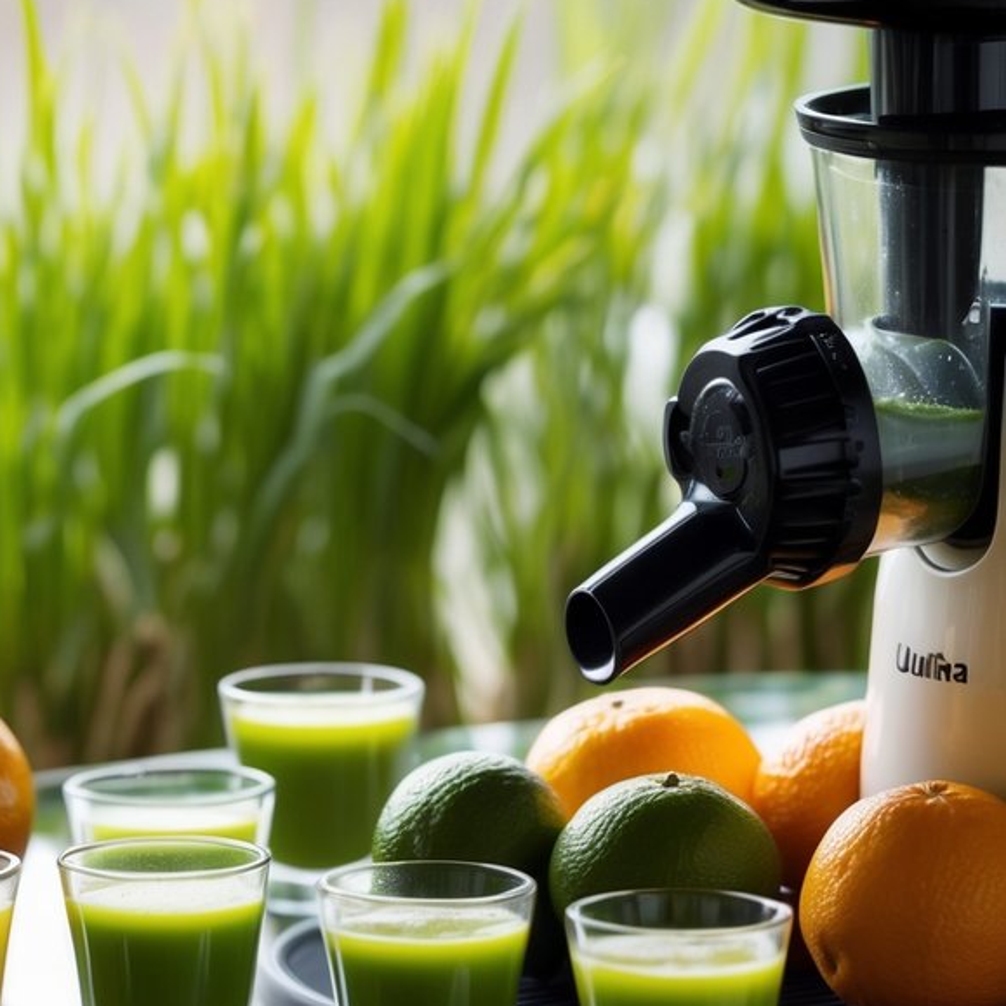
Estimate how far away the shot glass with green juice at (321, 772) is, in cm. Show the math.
Endpoints: (305, 663), (305, 913)
Real size ≈ 6.7 cm
Size in pixels = 913 − 663 = 250 px
Focal length ≈ 5620 px
Depth = focal length × real size / size in pixels = 5620 × 6.7 / 250 = 150.6 cm
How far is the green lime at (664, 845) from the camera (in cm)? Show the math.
Endpoints: (548, 868), (775, 845)
Real size ≈ 5.4 cm
Size in pixels = √((775 − 548)² + (868 − 845)²) = 228 px
Depth = focal length × real size / size in pixels = 5620 × 5.4 / 228 = 133.1 cm
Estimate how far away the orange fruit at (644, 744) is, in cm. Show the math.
Endpoints: (527, 763), (756, 744)
Real size ≈ 5.8 cm
Size in pixels = √((756 − 527)² + (763 − 744)²) = 230 px
Depth = focal length × real size / size in pixels = 5620 × 5.8 / 230 = 141.7 cm
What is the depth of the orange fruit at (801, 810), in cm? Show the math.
Endpoints: (862, 702), (794, 894)
Real size ≈ 5.1 cm
Size in pixels = √((862 − 794)² + (894 − 702)²) = 204 px
Depth = focal length × real size / size in pixels = 5620 × 5.1 / 204 = 140.5 cm
